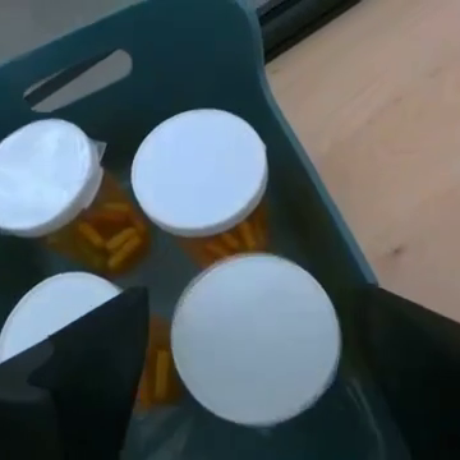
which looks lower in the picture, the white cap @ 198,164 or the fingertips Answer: The fingertips.
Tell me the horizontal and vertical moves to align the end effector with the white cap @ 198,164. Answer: Left: 0.016 m, up: 0.031 m.
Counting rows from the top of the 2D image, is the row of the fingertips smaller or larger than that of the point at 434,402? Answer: Smaller.
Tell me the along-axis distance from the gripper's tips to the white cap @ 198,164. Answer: About 0.034 m.
